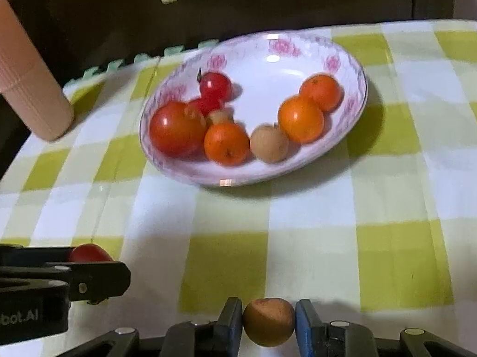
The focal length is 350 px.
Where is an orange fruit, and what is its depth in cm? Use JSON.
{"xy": [300, 116], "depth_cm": 22.7}
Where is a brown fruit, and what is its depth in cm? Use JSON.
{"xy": [267, 318], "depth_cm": 13.6}
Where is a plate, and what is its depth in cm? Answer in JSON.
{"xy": [267, 68], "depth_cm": 29.8}
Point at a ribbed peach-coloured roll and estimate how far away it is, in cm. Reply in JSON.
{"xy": [46, 111], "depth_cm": 30.6}
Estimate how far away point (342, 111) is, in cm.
24.2
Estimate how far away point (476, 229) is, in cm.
19.1
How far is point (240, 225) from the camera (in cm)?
23.3
